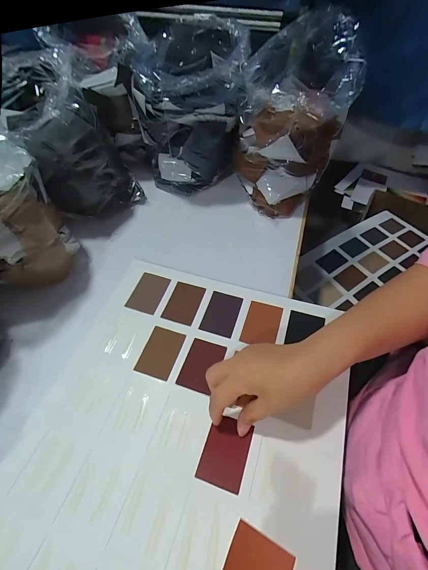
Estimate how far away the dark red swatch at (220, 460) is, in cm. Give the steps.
Opposite edges: (235, 420), (214, 485)
Real size ~ 7.6 cm
Apparent size = sqrt((235 - 214)**2 + (485 - 420)**2) = 68 px
Focal length ~ 290 px
Depth = focal length * real size / apparent size = 290 * 7.6 / 68 = 32.4 cm
